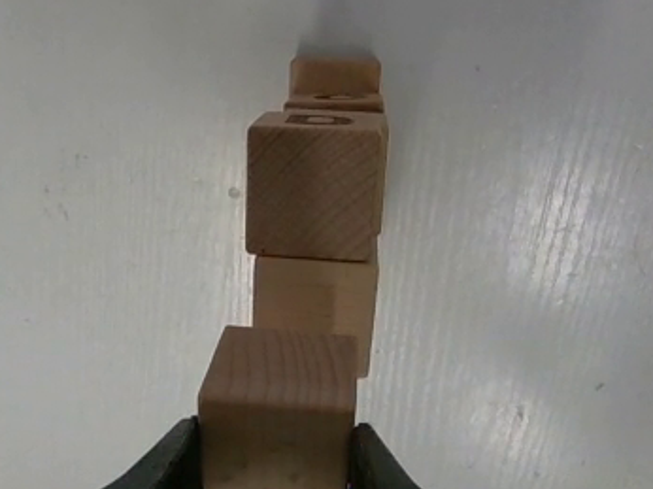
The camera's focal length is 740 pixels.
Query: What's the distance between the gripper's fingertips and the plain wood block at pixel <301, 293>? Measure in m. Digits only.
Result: 0.043
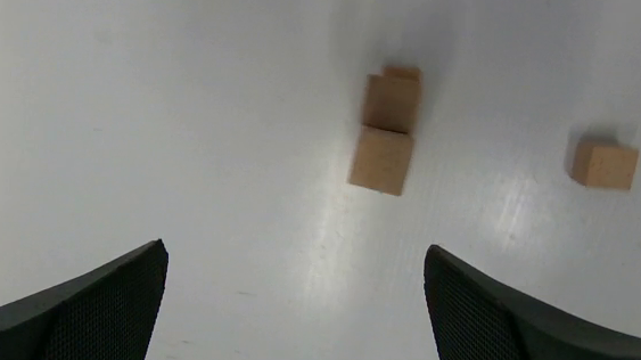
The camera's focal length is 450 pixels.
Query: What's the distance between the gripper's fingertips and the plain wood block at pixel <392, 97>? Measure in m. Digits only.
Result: 0.148
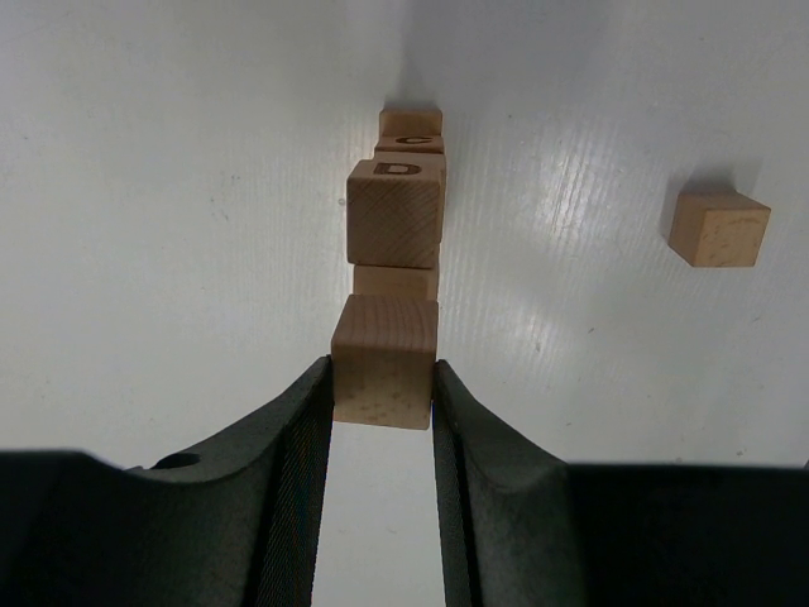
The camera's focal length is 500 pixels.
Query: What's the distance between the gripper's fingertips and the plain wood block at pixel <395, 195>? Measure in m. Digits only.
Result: 0.054
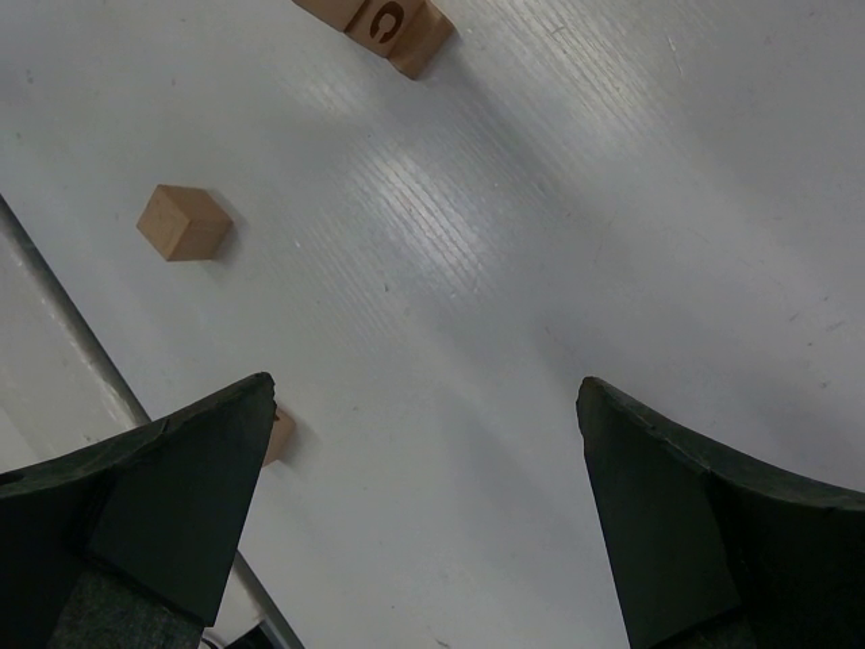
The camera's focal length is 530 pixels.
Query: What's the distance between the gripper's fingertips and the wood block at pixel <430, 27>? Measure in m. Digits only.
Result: 0.164
